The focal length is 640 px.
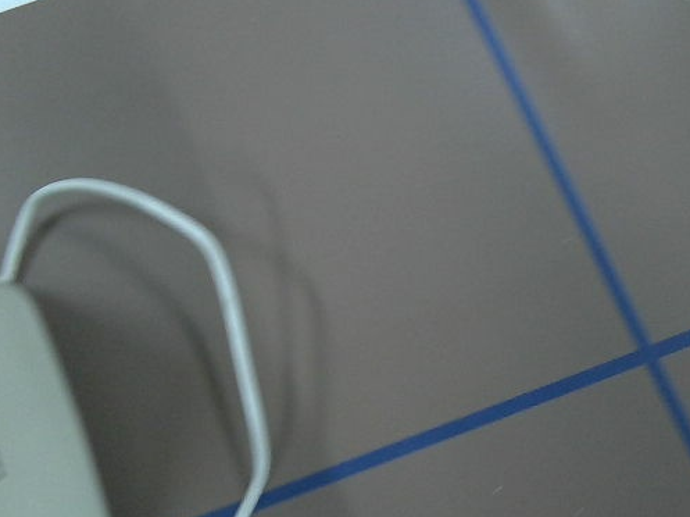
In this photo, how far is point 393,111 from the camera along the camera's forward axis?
0.45 metres

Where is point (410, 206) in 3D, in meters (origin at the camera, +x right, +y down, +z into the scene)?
(0.045, -0.036, 0.440)

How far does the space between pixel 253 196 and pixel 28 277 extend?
15.8 centimetres

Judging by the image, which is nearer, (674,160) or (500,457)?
(500,457)

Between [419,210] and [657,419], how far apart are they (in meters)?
0.20

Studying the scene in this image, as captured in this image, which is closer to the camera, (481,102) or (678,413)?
(678,413)

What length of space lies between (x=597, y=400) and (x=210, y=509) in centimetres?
25.5

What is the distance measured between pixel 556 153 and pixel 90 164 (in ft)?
1.06

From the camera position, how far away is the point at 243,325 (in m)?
0.43

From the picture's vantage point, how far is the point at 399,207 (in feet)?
1.44

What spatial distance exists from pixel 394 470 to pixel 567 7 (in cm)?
34.9

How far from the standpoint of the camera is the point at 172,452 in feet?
1.35

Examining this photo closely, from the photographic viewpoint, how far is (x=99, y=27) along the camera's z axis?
47.2 cm

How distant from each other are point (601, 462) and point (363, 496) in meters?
0.15

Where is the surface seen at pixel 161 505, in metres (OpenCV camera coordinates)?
(-0.114, 0.153, 0.404)

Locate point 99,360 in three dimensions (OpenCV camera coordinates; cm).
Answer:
(-15.9, 6.6, 42.4)

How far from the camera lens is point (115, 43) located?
18.47 inches

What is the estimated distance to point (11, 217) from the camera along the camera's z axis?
0.45 m

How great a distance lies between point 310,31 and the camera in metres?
0.47

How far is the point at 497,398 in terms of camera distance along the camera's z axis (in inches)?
16.22

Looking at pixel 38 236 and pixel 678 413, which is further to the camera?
pixel 38 236
